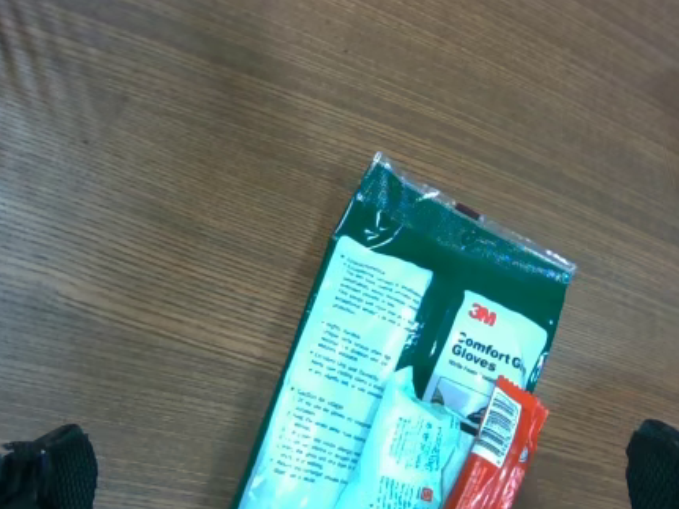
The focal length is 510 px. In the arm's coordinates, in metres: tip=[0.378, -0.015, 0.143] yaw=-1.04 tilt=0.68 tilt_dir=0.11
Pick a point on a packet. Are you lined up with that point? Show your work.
Packet: at (478, 508)
Going straight down, the gripper lands at: (254, 392)
Error right in the image ≈ 0.090 m
Error up in the image ≈ -0.046 m
Image right, in the arm's axes = (cos(yaw), sin(yaw)) = (cos(-1.04), sin(-1.04)) = (0.506, -0.862)
Image up, in the arm's axes = (-sin(yaw), cos(yaw)) = (0.862, 0.506)
Move = error right · image right + error up · image up = 0.090 · (0.506, -0.862) + (-0.046) · (0.862, 0.506) = (0.006, -0.101) m
Target = tip + move = (0.378, -0.015) + (0.006, -0.101) = (0.384, -0.116) m
Length of the move = √(0.006² + (-0.101)²) = 0.101 m
Lined up (within 0.02 m)? 0.101 ≥ 0.02, so no
